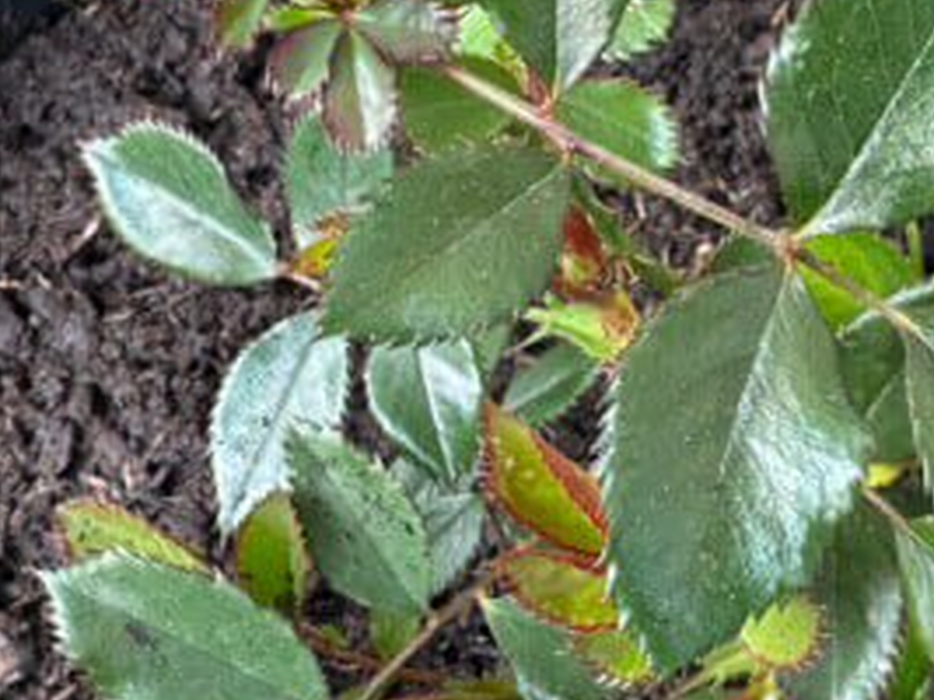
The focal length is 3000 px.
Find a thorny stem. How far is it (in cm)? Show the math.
Position in the image: (669, 190)
Edges: (439, 68), (911, 320)
Size in the image = √((911 - 439)² + (320 - 68)²) = 535 px
True size ≈ 5.2 cm
Distance from the camera = focal length × true size / size in the image = 3000 × 5.2 / 535 = 29.2 cm
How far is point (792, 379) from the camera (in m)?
0.272
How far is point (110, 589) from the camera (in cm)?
34.4
